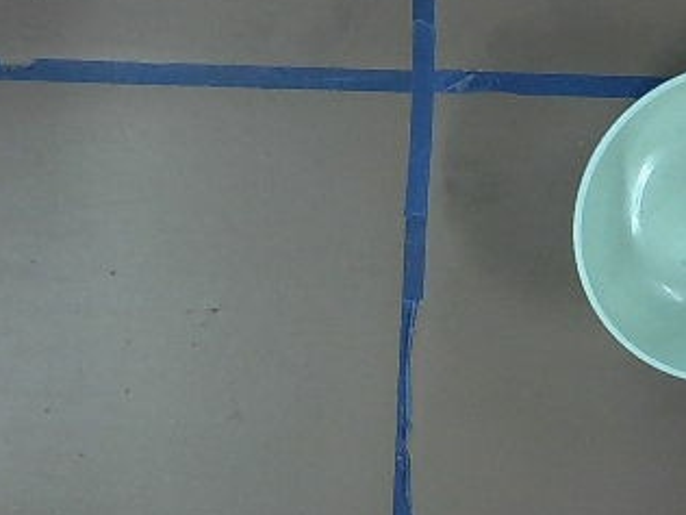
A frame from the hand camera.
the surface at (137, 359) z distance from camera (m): 0.486
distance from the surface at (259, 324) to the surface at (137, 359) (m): 0.060
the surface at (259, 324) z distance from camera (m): 0.480
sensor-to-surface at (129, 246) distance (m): 0.475
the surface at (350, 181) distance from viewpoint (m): 0.465
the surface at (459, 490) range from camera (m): 0.494
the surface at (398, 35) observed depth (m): 0.451
